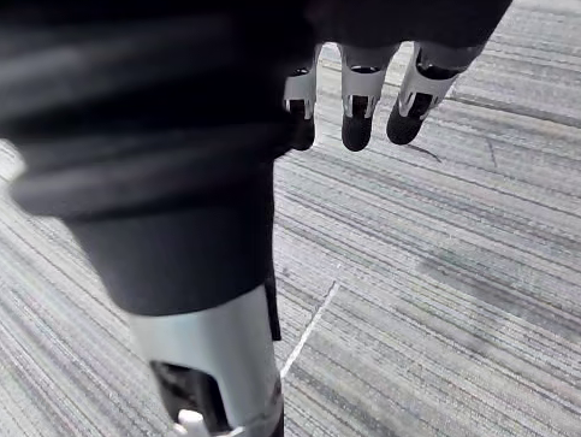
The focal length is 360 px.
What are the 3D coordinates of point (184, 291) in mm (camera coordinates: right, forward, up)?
(-16, 55, -11)

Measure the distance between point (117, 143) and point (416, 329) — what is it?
413 millimetres

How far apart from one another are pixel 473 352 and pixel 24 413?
1.978 feet

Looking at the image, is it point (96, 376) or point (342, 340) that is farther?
point (96, 376)

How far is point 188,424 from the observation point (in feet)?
0.214

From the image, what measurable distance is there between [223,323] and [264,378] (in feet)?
0.057

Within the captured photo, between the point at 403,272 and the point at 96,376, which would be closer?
the point at 403,272

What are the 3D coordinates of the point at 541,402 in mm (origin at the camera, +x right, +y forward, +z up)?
(241, 329, -176)

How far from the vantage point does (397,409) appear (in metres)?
0.371

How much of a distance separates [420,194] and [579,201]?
0.177m

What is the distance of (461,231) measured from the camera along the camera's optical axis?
0.436 m

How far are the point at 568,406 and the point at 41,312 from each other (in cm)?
72.1

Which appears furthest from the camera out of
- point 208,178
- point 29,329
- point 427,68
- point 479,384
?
point 29,329

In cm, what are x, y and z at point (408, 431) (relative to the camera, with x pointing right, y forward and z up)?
(12.0, 35.8, -21.7)

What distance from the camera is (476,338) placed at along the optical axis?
14.79 inches

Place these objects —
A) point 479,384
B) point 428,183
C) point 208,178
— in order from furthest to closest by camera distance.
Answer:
point 428,183
point 479,384
point 208,178

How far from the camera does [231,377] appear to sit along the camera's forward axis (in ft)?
0.208

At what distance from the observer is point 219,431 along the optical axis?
0.066 m

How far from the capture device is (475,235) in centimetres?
42.8

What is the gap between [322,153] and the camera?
56.5 centimetres

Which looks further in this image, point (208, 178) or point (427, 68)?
point (427, 68)

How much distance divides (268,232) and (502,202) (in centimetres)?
45.5

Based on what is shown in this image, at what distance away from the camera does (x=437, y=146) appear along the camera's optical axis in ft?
1.645
